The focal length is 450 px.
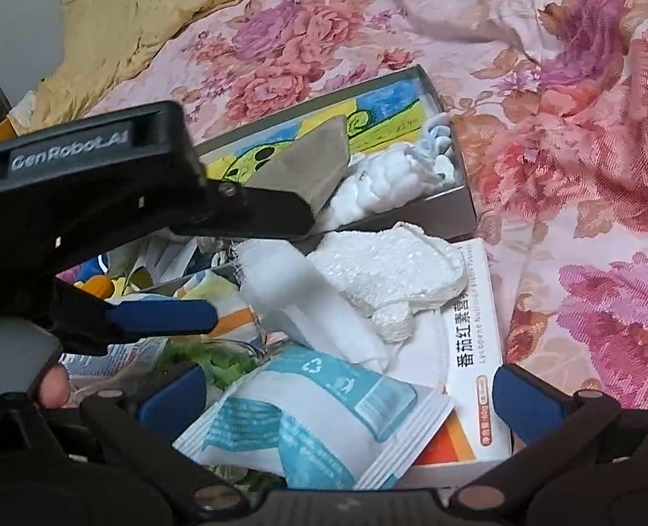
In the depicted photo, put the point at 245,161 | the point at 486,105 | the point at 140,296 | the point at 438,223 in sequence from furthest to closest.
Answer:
the point at 245,161 → the point at 486,105 → the point at 140,296 → the point at 438,223

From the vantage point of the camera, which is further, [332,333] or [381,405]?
[332,333]

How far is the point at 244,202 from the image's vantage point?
0.472 feet

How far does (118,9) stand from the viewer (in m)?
0.881

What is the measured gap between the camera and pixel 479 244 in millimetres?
233

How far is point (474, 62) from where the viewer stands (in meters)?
0.431

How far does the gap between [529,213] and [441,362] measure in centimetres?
14.4

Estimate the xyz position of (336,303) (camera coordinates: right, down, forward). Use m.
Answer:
(0.005, 0.017, 0.191)

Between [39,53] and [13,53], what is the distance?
13.7 cm

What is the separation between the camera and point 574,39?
0.306 metres

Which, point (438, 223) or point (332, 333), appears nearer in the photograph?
point (332, 333)

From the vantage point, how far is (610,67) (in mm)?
246

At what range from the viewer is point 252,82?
629mm

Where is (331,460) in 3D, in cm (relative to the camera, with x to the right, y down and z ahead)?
(0.2, 6.2, 13.2)

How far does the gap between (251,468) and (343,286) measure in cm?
10.0

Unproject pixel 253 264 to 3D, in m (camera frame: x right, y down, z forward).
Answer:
(-0.035, 0.001, 0.220)

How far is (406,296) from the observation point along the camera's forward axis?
0.199 metres

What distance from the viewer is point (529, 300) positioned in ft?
0.687

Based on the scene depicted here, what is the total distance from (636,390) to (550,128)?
0.642 feet

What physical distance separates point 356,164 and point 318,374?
168 millimetres

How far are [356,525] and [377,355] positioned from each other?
0.125m

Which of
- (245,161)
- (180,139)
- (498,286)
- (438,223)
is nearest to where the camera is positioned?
(180,139)

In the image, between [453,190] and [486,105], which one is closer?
[453,190]
